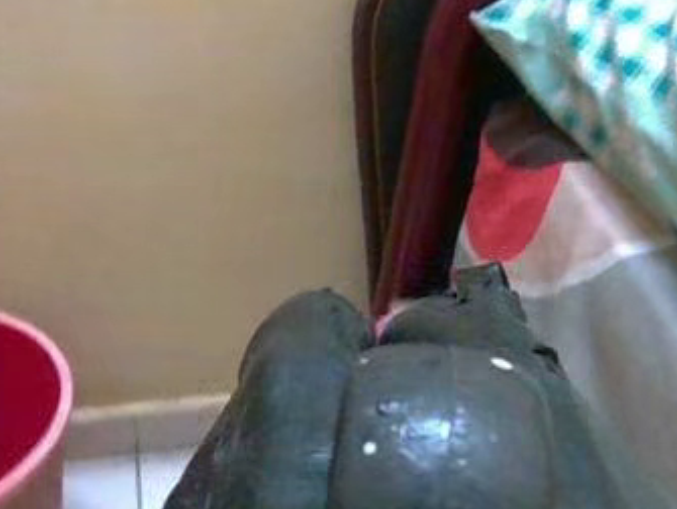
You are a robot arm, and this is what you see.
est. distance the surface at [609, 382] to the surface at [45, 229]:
54.8 cm
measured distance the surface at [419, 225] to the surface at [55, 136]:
33.7 cm
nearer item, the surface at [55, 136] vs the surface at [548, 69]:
The surface at [548, 69]
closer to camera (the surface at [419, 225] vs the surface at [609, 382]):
The surface at [609, 382]
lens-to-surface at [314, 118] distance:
77.6 cm
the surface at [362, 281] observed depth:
89.1 cm
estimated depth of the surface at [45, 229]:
79.1 cm
